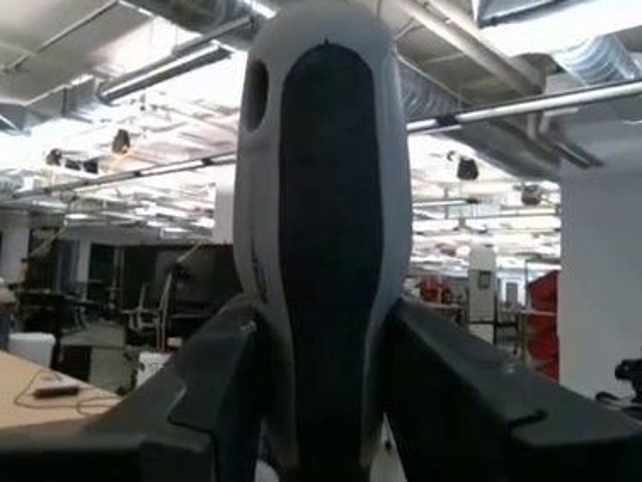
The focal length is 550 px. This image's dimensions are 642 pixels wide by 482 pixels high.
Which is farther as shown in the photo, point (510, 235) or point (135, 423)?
point (510, 235)

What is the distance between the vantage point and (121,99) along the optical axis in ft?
14.612

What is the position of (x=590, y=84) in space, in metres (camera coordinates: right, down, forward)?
(1.594, -0.939, 3.454)

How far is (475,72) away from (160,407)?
462.7 cm

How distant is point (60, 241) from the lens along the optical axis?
484.6cm

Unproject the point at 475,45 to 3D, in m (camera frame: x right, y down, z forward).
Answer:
(1.016, -1.301, 3.750)

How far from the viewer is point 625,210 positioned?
4847 millimetres

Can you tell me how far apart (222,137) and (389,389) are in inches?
211.69

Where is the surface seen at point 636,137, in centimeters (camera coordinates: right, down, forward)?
(257.9, -86.2, 482.4)

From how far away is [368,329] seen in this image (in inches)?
3.19

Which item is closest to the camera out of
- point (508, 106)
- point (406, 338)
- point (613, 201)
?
point (406, 338)

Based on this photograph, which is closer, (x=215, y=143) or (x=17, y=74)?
(x=17, y=74)

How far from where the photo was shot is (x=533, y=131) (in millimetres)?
4836

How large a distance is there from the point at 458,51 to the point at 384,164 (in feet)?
14.316

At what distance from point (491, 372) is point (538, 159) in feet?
18.386

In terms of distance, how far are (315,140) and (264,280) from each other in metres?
0.021

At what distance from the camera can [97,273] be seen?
4.847 m

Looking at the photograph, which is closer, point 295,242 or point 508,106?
point 295,242

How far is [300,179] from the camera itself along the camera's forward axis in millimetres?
78

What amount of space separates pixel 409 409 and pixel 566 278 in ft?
17.581

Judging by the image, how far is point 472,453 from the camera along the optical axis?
6.9 cm

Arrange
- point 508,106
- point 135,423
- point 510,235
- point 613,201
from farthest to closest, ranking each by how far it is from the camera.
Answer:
1. point 510,235
2. point 613,201
3. point 508,106
4. point 135,423

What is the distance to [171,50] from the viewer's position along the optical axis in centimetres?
400.9
